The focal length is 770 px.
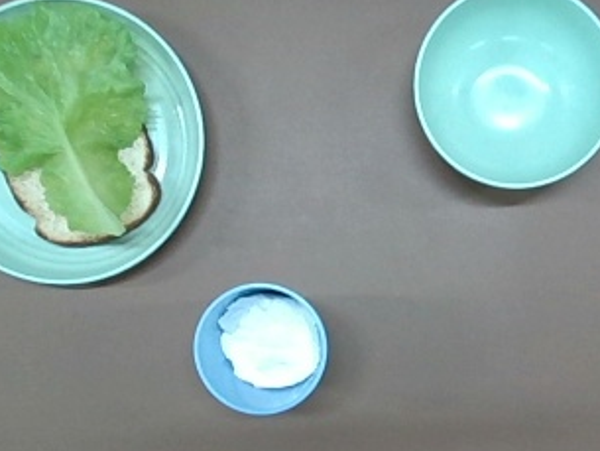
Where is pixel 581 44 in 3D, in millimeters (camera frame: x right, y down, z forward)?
(190, -122, 513)

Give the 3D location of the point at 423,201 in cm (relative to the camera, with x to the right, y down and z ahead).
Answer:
(9.0, -1.7, 55.1)

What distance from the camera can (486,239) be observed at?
0.544 meters

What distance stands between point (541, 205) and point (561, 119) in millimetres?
62

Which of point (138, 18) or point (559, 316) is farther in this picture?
point (138, 18)

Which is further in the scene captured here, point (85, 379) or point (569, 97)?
point (85, 379)

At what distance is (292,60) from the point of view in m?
0.566

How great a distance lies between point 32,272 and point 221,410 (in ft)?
0.539

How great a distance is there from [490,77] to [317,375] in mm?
242

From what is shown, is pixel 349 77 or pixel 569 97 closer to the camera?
pixel 569 97

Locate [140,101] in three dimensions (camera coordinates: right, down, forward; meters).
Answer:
(-0.109, -0.084, 0.551)

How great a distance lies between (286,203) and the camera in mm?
561

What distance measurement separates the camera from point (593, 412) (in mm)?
529

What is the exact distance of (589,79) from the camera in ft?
1.684

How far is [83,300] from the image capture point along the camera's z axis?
571 mm

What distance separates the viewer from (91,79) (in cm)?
54.5

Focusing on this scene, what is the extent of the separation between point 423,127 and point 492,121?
61mm

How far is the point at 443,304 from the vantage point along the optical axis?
0.545 metres

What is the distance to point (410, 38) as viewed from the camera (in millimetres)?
558

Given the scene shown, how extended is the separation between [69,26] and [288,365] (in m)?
0.275

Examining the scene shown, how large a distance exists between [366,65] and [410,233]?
124mm
